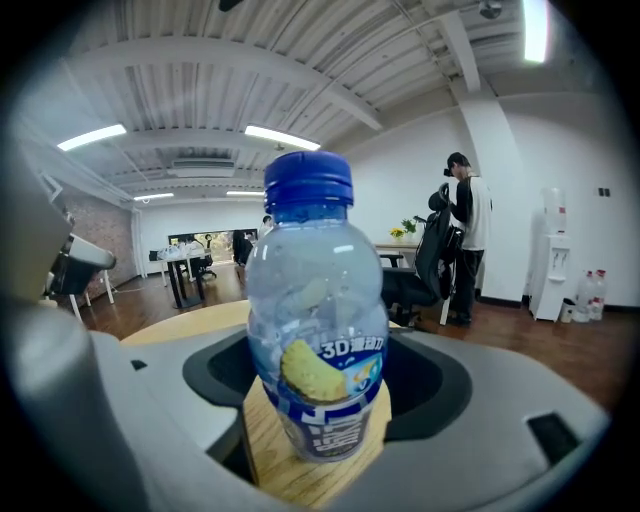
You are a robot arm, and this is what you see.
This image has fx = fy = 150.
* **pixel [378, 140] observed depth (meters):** 2.1
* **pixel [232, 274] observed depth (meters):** 3.5
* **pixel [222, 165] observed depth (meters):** 2.6
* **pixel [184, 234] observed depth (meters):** 3.7
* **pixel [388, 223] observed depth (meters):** 2.3
